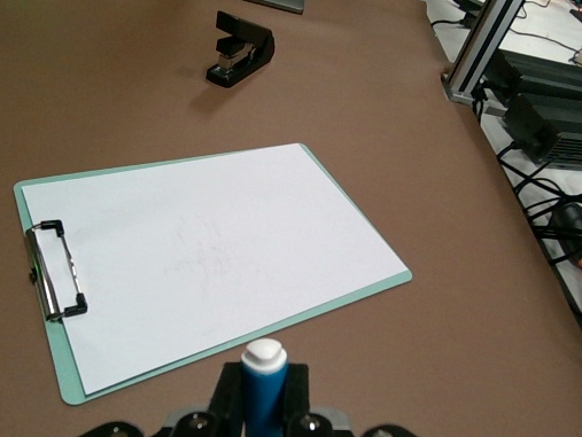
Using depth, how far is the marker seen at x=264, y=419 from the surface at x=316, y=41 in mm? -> Straight line: 750mm.
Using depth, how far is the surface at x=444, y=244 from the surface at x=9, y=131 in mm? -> Straight line: 461mm.
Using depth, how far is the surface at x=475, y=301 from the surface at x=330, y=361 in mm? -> Straight line: 174mm.
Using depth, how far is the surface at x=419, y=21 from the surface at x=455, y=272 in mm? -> Straight line: 773mm.
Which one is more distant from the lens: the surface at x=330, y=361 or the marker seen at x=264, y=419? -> The surface at x=330, y=361, by depth.
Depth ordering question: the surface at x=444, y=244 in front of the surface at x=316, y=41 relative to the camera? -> Yes.
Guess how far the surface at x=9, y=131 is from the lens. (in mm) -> That's 444mm.
